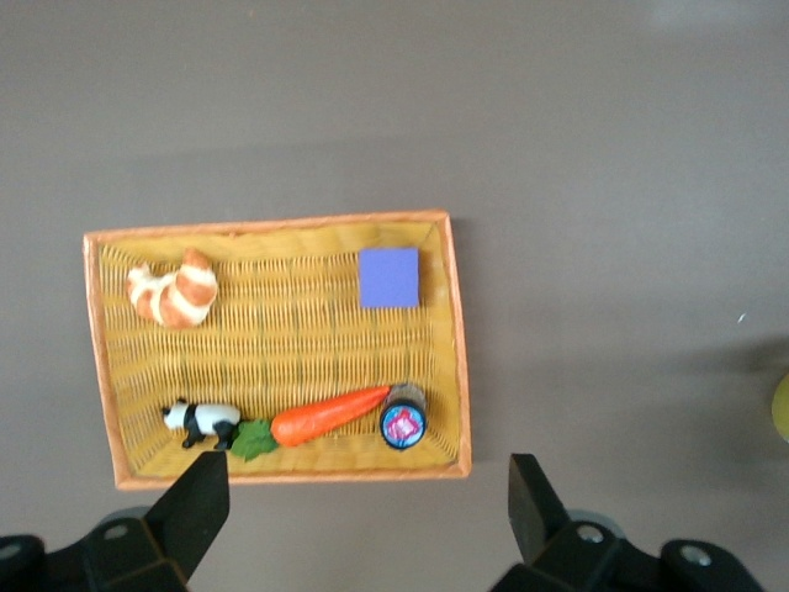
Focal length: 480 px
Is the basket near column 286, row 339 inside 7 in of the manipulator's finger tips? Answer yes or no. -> No.
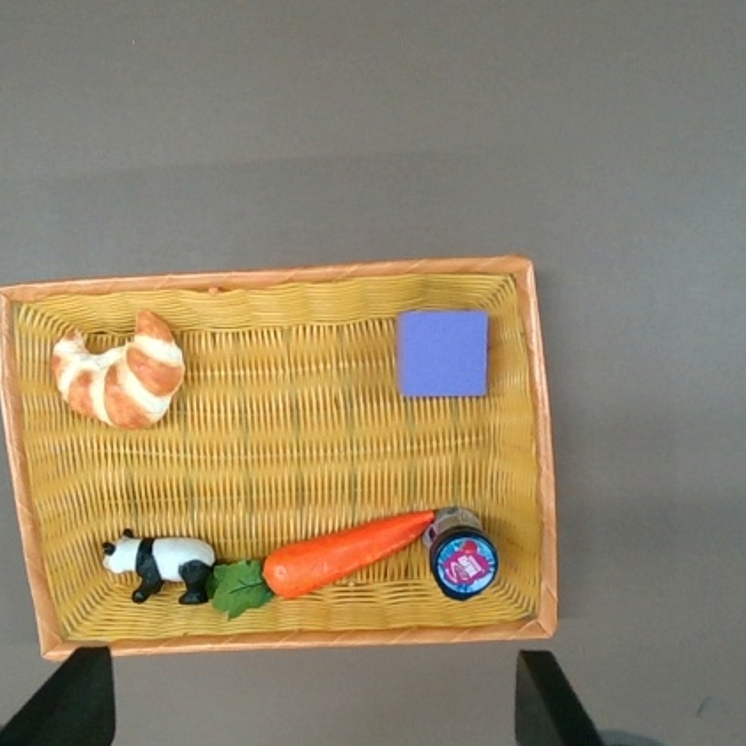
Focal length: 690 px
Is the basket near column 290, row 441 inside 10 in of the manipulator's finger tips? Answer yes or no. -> No.
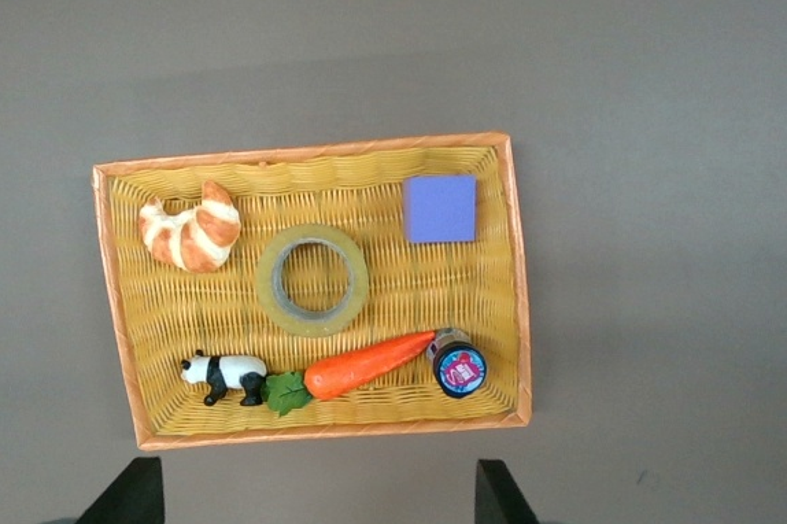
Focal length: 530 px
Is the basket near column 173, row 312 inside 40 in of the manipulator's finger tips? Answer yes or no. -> Yes.
